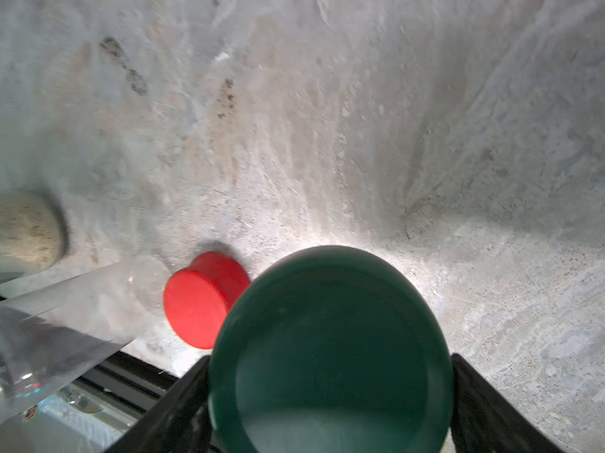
camera range to point (526, 196):
0.14 meters
depth to point (384, 23):
0.15 meters
which farther point (509, 60) or point (106, 23):
point (106, 23)
point (390, 253) depth (from camera):
0.17 meters
foreground pick, point (446, 192) vs point (311, 182):
point (446, 192)
Euclidean distance point (446, 192) to point (106, 23):
0.29 meters
